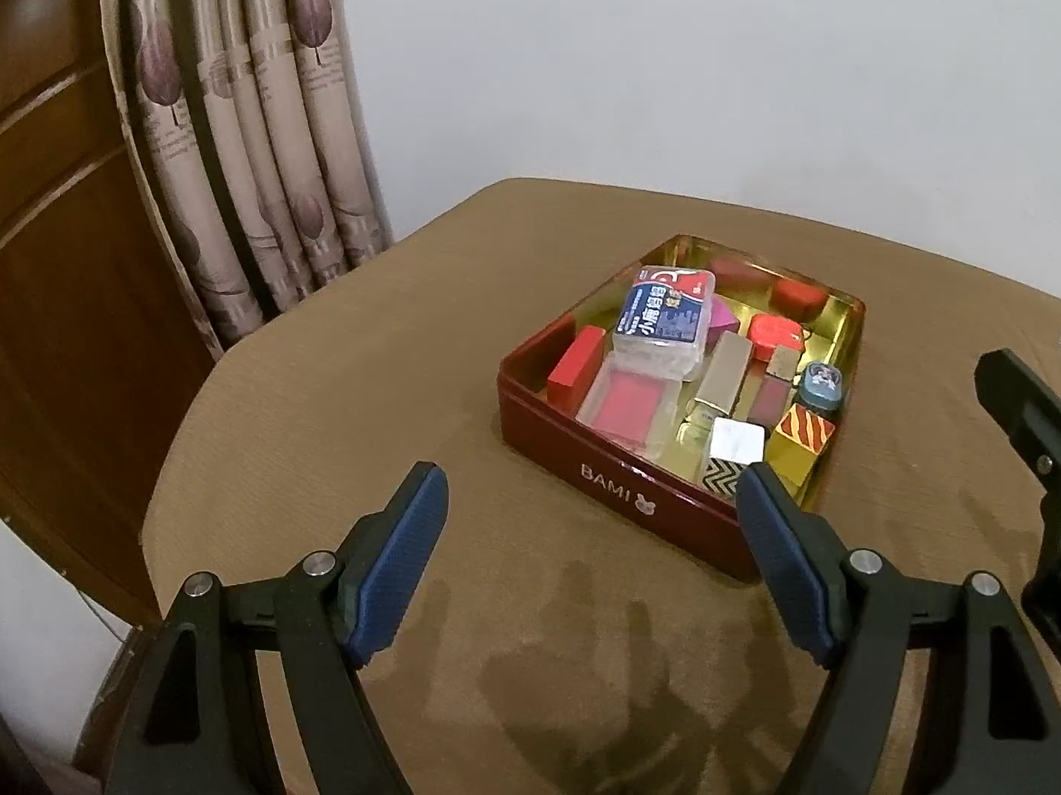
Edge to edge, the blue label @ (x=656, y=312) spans 48 millimetres.
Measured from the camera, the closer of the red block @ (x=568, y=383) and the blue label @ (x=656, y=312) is the red block.
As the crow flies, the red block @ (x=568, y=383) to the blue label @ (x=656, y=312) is 77 millimetres.
